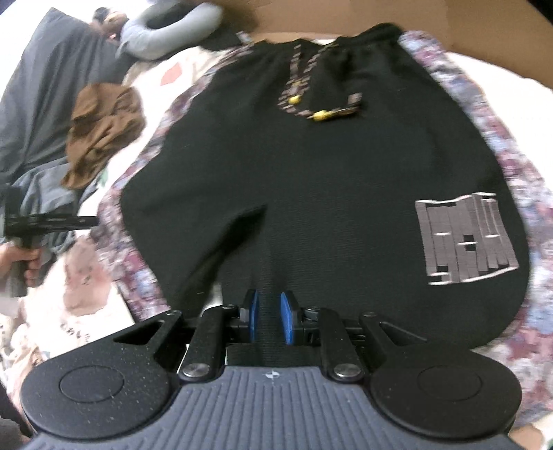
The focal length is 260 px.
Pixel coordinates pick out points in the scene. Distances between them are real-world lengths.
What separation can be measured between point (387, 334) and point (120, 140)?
0.60 meters

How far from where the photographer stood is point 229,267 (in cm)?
24.7

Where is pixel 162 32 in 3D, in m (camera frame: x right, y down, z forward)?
(-0.289, -0.517, 0.455)

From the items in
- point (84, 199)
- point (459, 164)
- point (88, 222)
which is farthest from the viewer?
point (84, 199)

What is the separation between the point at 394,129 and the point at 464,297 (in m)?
0.19

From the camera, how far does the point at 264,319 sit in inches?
8.40

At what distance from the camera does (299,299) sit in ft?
0.70

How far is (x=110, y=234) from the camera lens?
36.5 centimetres

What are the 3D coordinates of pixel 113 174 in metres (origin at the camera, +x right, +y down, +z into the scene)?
(-0.339, -0.126, 0.450)

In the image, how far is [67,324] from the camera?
33.6 centimetres

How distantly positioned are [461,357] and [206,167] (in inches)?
13.13

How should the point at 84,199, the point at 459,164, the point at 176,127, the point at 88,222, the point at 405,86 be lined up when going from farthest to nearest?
the point at 84,199 > the point at 176,127 > the point at 88,222 > the point at 405,86 > the point at 459,164

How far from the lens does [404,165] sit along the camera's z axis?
22.6 cm

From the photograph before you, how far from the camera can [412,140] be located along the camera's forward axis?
9.14 inches

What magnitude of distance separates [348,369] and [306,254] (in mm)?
172

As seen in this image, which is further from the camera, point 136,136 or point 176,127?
point 136,136

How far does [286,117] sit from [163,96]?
13.95 inches

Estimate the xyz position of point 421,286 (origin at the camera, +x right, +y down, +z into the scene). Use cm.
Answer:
(11.7, 4.1, 17.9)

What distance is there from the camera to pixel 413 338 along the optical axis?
0.07 meters

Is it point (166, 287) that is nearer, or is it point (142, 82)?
point (166, 287)

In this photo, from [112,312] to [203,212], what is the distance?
0.21 m

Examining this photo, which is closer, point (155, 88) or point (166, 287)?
point (166, 287)

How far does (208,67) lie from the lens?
485 mm
